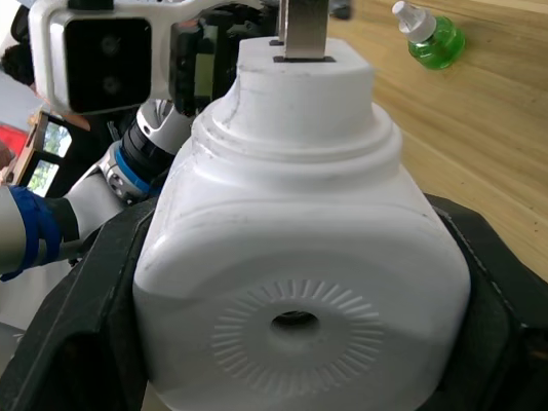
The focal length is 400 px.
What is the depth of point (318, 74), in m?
0.059
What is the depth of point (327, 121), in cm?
6.2
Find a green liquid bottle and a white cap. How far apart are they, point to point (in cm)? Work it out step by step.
Green liquid bottle: at (437, 43), depth ≈ 38.0 cm
White cap: at (417, 21), depth ≈ 36.9 cm
Difference in the image plane ≈ 3.0 cm
Depth difference = 38.0 − 36.9 = 1.1 cm
Total distance = √(difference in the image plane² + depth difference²) = √(3.0² + 1.1²) = 3.2 cm
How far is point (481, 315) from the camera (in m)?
0.062
